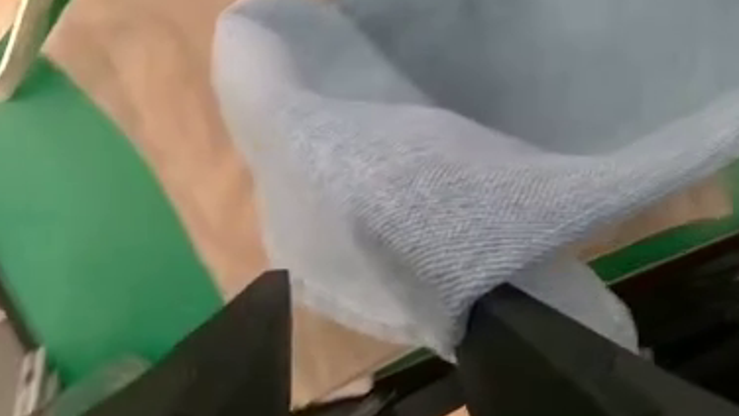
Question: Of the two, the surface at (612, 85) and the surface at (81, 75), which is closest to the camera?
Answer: surface at (612, 85)

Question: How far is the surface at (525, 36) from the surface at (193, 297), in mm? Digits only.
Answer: 230

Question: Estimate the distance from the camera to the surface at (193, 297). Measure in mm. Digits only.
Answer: 368

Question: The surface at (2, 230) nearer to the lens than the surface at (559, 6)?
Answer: nope

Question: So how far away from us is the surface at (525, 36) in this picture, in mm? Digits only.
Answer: 274

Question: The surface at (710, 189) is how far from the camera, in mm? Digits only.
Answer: 297

